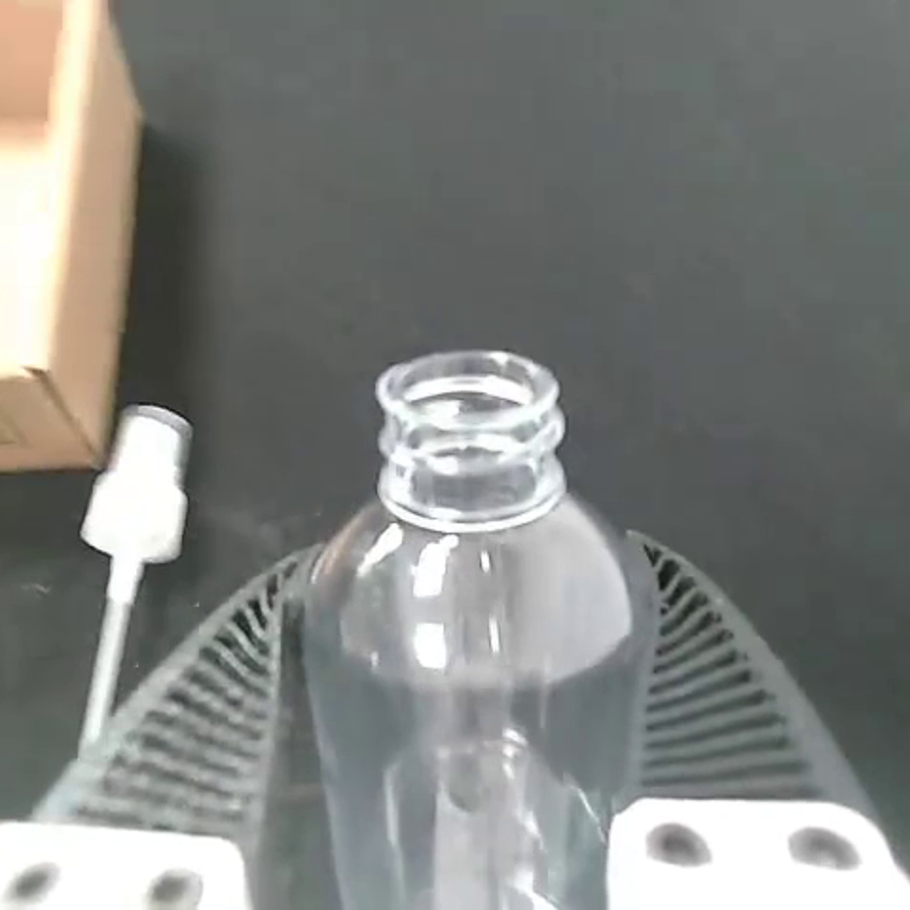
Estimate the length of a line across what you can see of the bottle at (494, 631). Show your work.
Real size ≈ 4.1 cm
Endpoints: (304, 631), (647, 631)
Size in pixels = 647 − 304 = 343 px
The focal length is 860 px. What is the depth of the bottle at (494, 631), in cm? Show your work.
Distance from the camera = focal length × real size / size in pixels = 860 × 4.1 / 343 = 10.3 cm
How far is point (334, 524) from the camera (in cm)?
25.6
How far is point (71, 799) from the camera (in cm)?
8.0
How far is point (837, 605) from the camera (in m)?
0.25
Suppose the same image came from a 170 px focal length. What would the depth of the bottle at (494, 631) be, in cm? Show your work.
Distance from the camera = focal length × real size / size in pixels = 170 × 4.1 / 343 = 2.0 cm
